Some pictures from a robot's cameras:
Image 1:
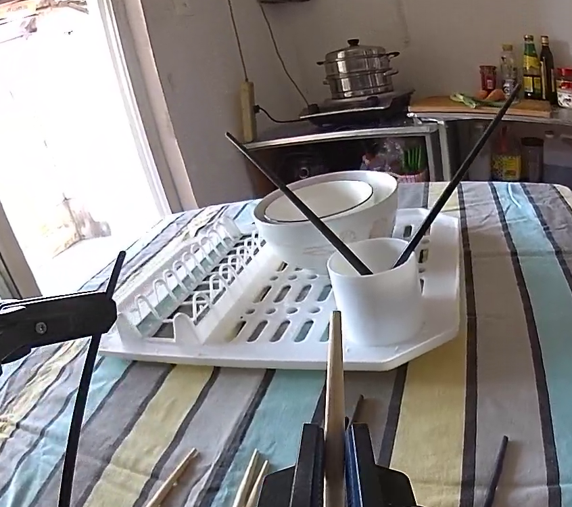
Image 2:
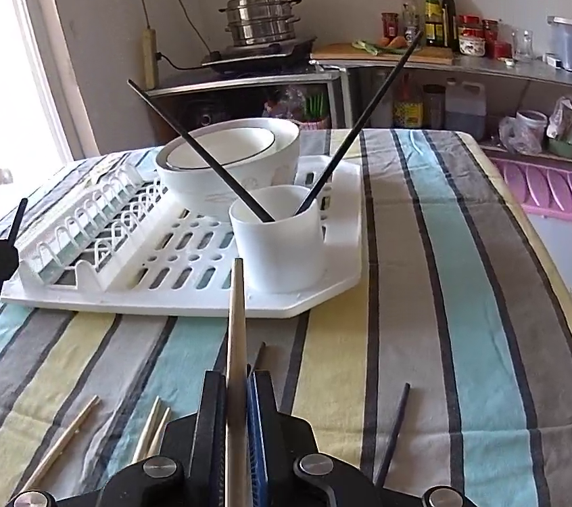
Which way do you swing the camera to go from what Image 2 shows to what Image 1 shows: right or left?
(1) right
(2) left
(2)
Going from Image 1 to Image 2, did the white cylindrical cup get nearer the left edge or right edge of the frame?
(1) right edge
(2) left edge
(2)
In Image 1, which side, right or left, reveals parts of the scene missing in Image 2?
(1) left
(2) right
(1)
